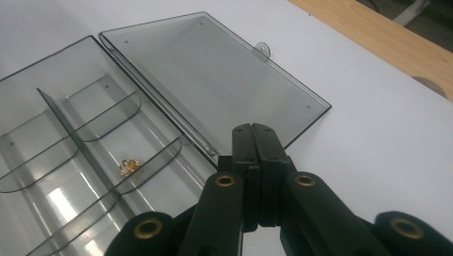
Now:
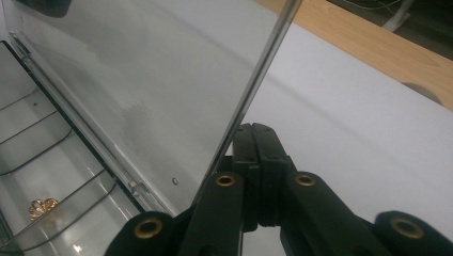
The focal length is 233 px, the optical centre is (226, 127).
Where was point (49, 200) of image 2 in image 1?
[132, 160]
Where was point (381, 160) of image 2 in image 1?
[389, 141]
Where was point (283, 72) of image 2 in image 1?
[310, 64]
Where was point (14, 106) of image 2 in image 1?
[90, 87]
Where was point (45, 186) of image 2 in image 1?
[125, 150]
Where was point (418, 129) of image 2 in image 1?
[422, 117]
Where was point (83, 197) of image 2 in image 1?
[160, 159]
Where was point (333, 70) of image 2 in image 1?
[353, 65]
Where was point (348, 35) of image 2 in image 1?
[367, 31]
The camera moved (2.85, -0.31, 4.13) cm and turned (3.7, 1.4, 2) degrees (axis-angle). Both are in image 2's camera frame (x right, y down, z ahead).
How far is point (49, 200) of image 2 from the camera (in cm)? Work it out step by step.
Match in image 1: (132, 160)
Lens distortion: small
Corrected for the turn = (132, 160) rotated by (-3.7, -1.4, -2) degrees = (126, 179)
Shift in x = 126 - 49 = 77 px
Pixels from centre = 126 - 226 = -100 px
Depth = (focal length * move right - pixels from centre * move ahead) / shift = (233 * 2.85 - (-100) * 4.13) / 77 = (664.05 - (-413)) / 77 = 1077.05 / 77 = 14.0 cm
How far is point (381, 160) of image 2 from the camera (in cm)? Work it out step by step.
Match in image 1: (389, 141)
Lens distortion: small
Corrected for the turn = (389, 141) rotated by (-3.7, -1.4, -2) degrees = (382, 150)
Shift in y = 150 - 160 = -10 px
Pixels from centre = 150 - 127 = 23 px
Depth = (focal length * move down - pixels from centre * move ahead) / shift = (233 * (-0.31) - 23 * 4.13) / (-10) = (-72.23 - 94.99) / (-10) = -167.22 / (-10) = 16.7 cm
